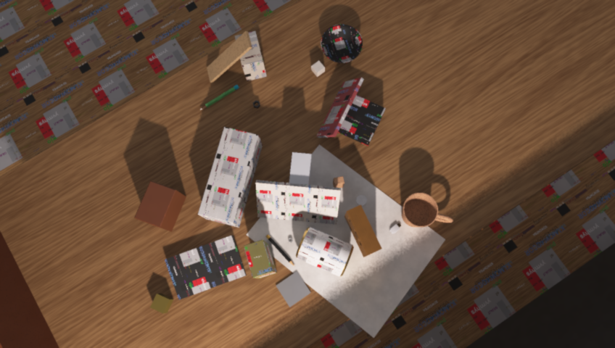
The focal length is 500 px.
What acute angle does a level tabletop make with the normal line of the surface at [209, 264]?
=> 78 deg
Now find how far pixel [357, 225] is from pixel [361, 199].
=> 111 millimetres
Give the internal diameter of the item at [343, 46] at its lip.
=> 98 millimetres
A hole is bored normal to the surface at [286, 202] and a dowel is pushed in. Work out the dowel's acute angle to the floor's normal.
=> 60 deg
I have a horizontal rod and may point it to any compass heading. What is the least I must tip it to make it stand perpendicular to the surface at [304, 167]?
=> 90 deg
